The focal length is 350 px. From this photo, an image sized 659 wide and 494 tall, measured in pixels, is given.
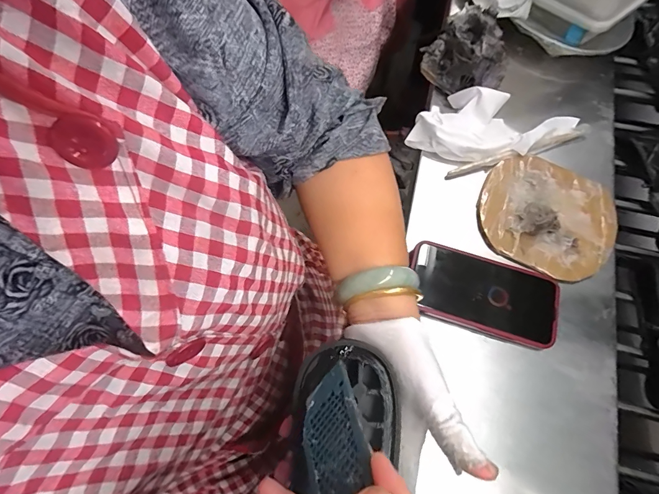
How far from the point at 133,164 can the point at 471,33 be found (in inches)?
17.83

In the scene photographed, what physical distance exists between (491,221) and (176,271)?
1.169 ft

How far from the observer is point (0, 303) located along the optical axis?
0.523ft

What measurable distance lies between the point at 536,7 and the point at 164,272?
0.614 m

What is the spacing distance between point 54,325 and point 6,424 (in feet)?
0.164

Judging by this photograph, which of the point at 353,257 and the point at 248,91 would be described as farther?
the point at 353,257

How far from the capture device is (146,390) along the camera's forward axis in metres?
0.205

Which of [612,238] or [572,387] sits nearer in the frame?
[572,387]

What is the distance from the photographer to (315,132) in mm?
276

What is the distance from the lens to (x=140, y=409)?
8.48 inches

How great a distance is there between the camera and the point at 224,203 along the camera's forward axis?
0.191m

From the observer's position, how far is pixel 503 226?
40.8 cm

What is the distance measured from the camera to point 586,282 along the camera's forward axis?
393 mm

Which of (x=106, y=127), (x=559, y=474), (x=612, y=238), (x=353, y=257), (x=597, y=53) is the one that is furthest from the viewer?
(x=597, y=53)

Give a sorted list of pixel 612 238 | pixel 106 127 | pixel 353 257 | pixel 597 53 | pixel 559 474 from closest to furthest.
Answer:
pixel 106 127
pixel 353 257
pixel 559 474
pixel 612 238
pixel 597 53

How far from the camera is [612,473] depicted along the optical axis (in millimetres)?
344

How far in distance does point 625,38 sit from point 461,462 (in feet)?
1.949

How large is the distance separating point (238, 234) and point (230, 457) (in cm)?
33.2

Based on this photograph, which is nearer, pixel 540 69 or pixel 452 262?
pixel 452 262

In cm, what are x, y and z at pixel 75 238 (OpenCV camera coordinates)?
(-11.4, -0.4, 15.7)

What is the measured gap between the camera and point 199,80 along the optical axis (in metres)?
0.178

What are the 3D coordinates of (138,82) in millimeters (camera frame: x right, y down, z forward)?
(-84, -72, 154)

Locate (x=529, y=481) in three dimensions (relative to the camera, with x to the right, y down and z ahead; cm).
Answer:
(19.1, 22.5, 33.7)
